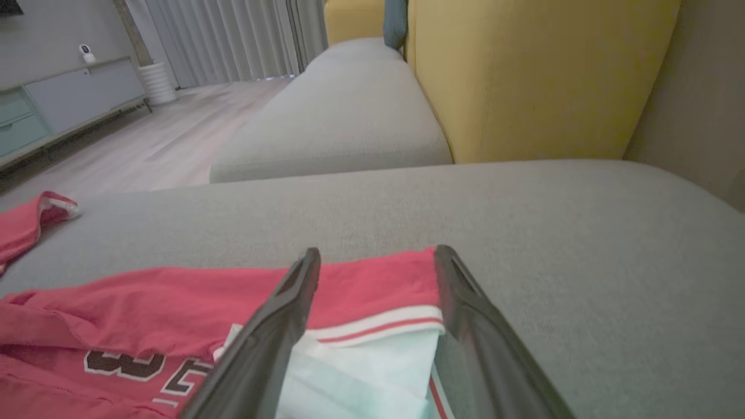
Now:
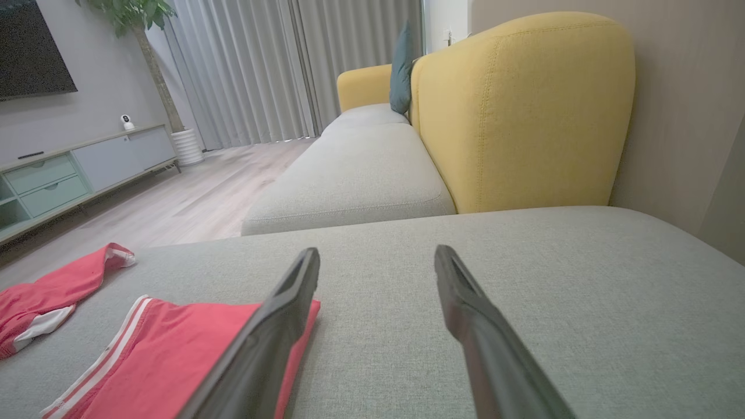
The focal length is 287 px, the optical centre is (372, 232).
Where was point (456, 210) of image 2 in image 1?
[453, 159]
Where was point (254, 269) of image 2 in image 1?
[212, 224]
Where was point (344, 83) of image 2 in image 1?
[332, 12]
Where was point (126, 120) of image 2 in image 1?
[85, 50]
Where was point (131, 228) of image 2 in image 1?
[100, 174]
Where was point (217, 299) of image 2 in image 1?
[165, 262]
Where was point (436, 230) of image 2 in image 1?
[431, 183]
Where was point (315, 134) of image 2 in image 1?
[300, 71]
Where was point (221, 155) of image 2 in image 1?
[197, 93]
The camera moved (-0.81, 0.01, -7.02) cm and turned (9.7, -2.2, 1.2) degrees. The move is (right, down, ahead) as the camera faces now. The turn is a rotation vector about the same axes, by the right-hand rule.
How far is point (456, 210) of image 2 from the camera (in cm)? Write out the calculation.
Same point in image 1: (453, 159)
Lens distortion: small
Without the rotation = (453, 159) rotated by (-9.7, 2.2, -1.2) degrees = (462, 207)
Parallax in x = 462 - 456 = 6 px, too small to triangulate
Depth ≈ 74.3 cm
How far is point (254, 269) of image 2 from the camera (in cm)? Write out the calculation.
Same point in image 1: (212, 224)
Lens distortion: small
Without the rotation = (212, 224) rotated by (-9.7, 2.2, -1.2) degrees = (225, 276)
Parallax in x = 225 - 254 = -29 px
Pixels from centre = 225 - 372 = -147 px
Depth = (focal length * move right - pixels from centre * move ahead) / parallax = (287 * (-0.81) - (-147) * (-7.02)) / (-29) = (-232.47 - 1031.94) / (-29) = -1264.41 / (-29) = 43.6 cm
